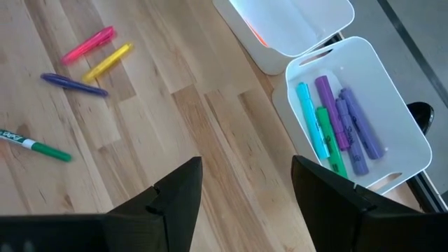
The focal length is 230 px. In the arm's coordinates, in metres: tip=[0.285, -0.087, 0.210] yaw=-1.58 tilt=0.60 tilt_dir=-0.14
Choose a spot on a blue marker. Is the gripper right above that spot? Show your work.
Blue marker: pixel (318, 141)
Spot straight below the gripper: (220, 175)
Error right in the image ≈ 0.143 m
Error up in the image ≈ 0.050 m
Image right, in the arm's axes = (cos(yaw), sin(yaw)) = (cos(-1.58), sin(-1.58)) = (-0.009, -1.000)
Image up, in the arm's axes = (-sin(yaw), cos(yaw)) = (1.000, -0.009)
Move = error right * image right + error up * image up = 0.143 * (-0.009, -1.000) + 0.050 * (1.000, -0.009) = (0.049, -0.143) m
New position = tip + move = (0.285, -0.087) + (0.049, -0.143) = (0.334, -0.230) m
Distance to move = sqrt(0.049^2 + (-0.143)^2) = 0.151 m
Lined up (within 0.02 m)? 0.151 >= 0.02, so no
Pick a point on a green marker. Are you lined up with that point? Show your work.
Green marker: pixel (10, 136)
Spot straight below the gripper: (220, 175)
Error right in the image ≈ -0.271 m
Error up in the image ≈ 0.045 m
Image right, in the arm's axes = (cos(yaw), sin(yaw)) = (cos(-1.58), sin(-1.58)) = (-0.009, -1.000)
Image up, in the arm's axes = (-sin(yaw), cos(yaw)) = (1.000, -0.009)
Move = error right * image right + error up * image up = -0.271 * (-0.009, -1.000) + 0.045 * (1.000, -0.009) = (0.047, 0.271) m
New position = tip + move = (0.285, -0.087) + (0.047, 0.271) = (0.332, 0.184) m
Distance to move = sqrt(0.047^2 + 0.271^2) = 0.275 m
Lined up (within 0.02 m)? 0.275 >= 0.02, so no
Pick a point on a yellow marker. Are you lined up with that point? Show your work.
Yellow marker: pixel (113, 59)
Spot straight below the gripper: (220, 175)
Error right in the image ≈ -0.160 m
Error up in the image ≈ 0.163 m
Image right, in the arm's axes = (cos(yaw), sin(yaw)) = (cos(-1.58), sin(-1.58)) = (-0.009, -1.000)
Image up, in the arm's axes = (-sin(yaw), cos(yaw)) = (1.000, -0.009)
Move = error right * image right + error up * image up = -0.160 * (-0.009, -1.000) + 0.163 * (1.000, -0.009) = (0.164, 0.159) m
New position = tip + move = (0.285, -0.087) + (0.164, 0.159) = (0.449, 0.072) m
Distance to move = sqrt(0.164^2 + 0.159^2) = 0.228 m
Lined up (within 0.02 m)? 0.228 >= 0.02, so no
